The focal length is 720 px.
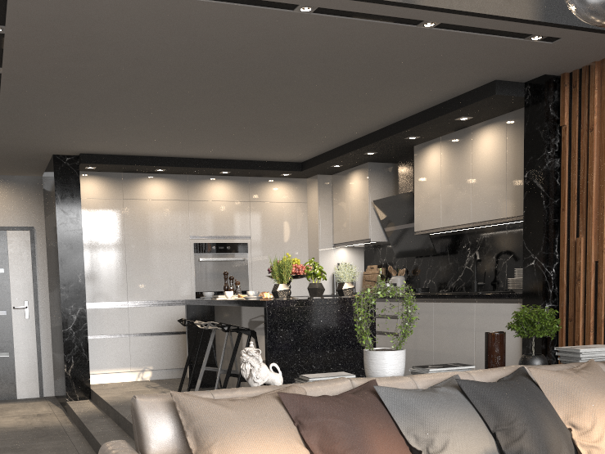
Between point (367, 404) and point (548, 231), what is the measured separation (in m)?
2.84

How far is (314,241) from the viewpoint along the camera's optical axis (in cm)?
864

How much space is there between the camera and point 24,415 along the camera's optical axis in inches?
276

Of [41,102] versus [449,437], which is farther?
[41,102]

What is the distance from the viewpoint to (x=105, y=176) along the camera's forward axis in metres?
7.89

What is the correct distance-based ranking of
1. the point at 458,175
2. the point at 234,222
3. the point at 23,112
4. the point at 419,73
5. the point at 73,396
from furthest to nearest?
the point at 234,222 → the point at 73,396 → the point at 458,175 → the point at 23,112 → the point at 419,73

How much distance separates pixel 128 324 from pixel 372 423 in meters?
5.51

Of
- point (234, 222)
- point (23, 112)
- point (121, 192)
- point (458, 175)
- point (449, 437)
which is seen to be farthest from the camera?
point (234, 222)

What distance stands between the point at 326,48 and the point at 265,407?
8.32ft

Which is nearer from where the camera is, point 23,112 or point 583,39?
point 583,39

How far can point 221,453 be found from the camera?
2541 millimetres

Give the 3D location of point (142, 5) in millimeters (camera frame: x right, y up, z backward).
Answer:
(-800, 1080, -3776)

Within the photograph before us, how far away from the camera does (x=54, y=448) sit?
543cm

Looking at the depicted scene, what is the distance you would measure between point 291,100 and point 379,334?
268cm

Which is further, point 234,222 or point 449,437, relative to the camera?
point 234,222

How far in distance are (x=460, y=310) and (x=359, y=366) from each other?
1133 mm

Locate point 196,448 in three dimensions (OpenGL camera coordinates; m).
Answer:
(-0.40, -0.83, -2.60)

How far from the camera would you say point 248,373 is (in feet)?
10.8

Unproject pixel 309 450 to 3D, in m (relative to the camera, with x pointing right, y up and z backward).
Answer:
(0.03, -0.86, -2.69)

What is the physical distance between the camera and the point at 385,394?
2966 mm

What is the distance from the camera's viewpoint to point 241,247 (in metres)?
8.45

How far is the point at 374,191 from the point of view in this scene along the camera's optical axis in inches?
311

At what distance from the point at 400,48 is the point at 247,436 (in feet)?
9.30
